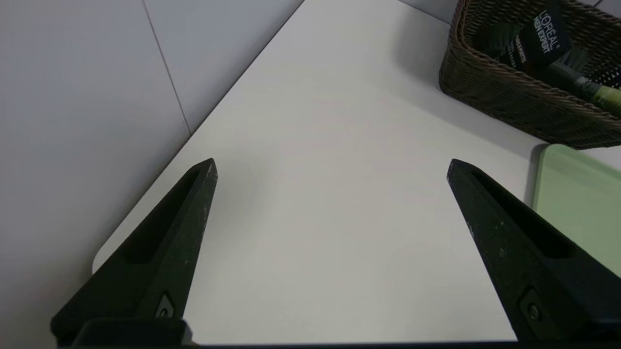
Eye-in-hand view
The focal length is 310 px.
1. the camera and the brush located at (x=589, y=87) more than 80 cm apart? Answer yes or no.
No.
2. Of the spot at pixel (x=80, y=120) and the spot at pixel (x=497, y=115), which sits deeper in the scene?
The spot at pixel (x=497, y=115).
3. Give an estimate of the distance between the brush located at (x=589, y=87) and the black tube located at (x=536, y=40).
9.3 cm.
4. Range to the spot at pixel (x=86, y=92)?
22.6 cm.
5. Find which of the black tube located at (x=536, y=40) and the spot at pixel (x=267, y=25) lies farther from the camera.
The spot at pixel (x=267, y=25).
